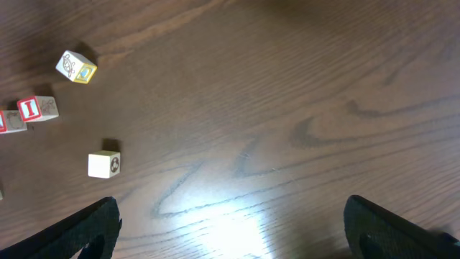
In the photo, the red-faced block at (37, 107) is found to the left of the gripper.
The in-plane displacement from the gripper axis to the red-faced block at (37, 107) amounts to 26 centimeters to the left and 3 centimeters down.
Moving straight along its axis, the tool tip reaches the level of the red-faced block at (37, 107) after 22 centimeters.
